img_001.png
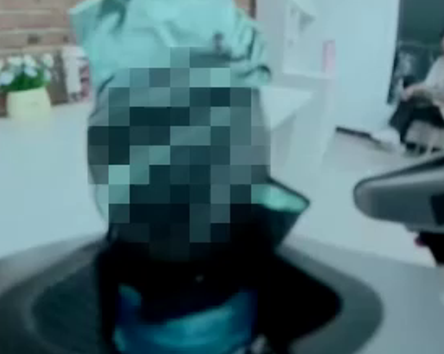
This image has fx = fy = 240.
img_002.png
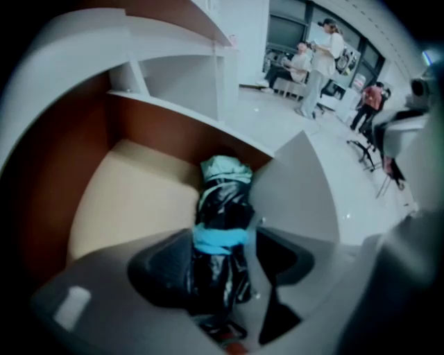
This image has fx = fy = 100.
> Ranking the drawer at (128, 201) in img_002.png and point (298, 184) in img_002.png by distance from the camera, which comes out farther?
It would be the drawer at (128, 201) in img_002.png.
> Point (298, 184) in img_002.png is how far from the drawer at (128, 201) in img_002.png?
roughly 0.22 m
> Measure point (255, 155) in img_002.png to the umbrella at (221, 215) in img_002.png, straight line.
Approximately 0.10 m.
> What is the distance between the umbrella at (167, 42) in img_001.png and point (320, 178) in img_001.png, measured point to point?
Somewhere around 1.89 m.
